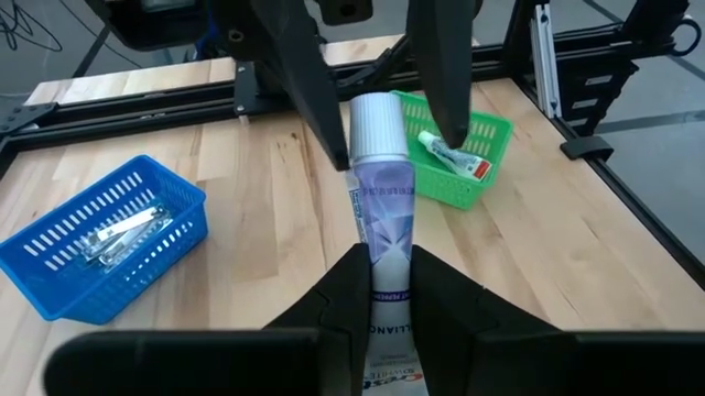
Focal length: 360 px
To bring the small white-capped toothpaste tube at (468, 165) to the horizontal middle of the image, push it to the left.
the white cap at (378, 135) is the destination; in depth from the camera, the green basket at (446, 187) goes closer
Pushing the small white-capped toothpaste tube to the white cap at (378, 135) moves it, in depth from the camera, closer
